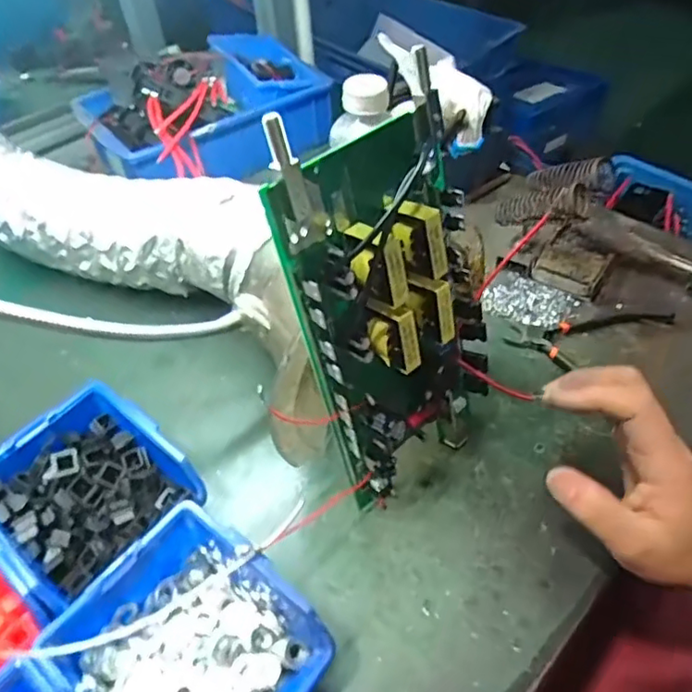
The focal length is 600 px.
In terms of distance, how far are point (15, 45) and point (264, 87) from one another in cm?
70.4

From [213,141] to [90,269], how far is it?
0.777 ft

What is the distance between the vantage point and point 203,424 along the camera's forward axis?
522mm

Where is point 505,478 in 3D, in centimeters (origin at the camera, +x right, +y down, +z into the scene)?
(12.4, 10.3, 46.6)

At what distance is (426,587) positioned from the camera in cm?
41.2

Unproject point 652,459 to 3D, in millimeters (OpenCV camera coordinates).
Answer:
(177, 65, 346)

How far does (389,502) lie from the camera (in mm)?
457

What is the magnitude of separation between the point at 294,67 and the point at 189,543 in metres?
0.660

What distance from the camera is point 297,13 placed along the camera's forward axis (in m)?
0.896

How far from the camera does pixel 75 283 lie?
2.072ft

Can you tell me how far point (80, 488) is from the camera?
439 mm

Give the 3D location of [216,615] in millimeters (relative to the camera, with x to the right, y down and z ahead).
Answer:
(-84, 173, 385)

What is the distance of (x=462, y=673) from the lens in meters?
0.374

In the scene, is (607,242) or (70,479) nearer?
(70,479)

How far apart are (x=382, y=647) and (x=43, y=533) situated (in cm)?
24.3

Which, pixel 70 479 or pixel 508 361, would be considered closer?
pixel 70 479

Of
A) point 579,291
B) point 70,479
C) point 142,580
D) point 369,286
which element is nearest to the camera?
point 369,286

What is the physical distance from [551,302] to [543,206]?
9.5 cm

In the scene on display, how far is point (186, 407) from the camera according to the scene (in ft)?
1.763

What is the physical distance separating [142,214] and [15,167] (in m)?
0.197

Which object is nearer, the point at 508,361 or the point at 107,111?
the point at 508,361

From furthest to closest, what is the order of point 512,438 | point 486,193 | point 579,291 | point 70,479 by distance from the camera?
point 486,193 → point 579,291 → point 512,438 → point 70,479

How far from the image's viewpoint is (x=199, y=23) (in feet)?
3.333
